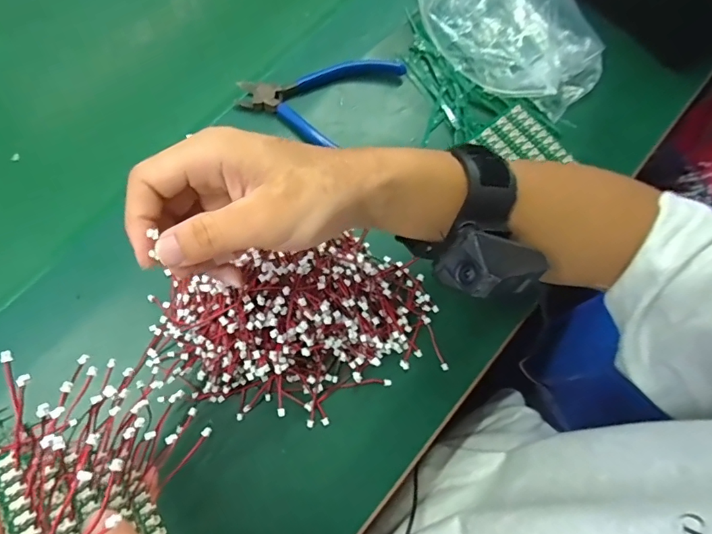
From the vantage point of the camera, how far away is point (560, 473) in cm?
36.6

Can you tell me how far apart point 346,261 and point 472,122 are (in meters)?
0.185

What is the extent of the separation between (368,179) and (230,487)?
0.229 meters

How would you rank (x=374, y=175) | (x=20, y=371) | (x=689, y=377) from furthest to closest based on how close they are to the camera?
(x=20, y=371)
(x=689, y=377)
(x=374, y=175)

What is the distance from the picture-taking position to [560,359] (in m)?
0.681

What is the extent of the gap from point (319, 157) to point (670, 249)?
218mm

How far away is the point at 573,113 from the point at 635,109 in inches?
3.41

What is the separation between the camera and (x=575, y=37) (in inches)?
18.01

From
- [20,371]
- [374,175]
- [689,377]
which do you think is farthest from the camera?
[20,371]

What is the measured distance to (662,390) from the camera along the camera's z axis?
335 mm

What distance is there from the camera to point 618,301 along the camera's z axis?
332 mm

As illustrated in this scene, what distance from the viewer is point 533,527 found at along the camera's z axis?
0.321 metres

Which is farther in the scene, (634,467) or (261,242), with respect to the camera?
(634,467)

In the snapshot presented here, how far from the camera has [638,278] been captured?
31.0cm

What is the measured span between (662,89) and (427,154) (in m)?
0.358

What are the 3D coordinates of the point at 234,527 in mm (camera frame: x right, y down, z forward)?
(-83, 176, 305)

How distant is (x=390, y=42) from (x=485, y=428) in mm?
392

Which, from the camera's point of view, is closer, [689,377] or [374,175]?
[374,175]

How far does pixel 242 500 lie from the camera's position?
311 mm

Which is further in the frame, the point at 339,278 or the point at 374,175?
the point at 339,278

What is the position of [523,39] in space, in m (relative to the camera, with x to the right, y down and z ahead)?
(0.145, -0.201, 0.440)

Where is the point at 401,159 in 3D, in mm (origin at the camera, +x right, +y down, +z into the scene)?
(22, -56, 251)

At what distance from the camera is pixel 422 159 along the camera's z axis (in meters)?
0.257
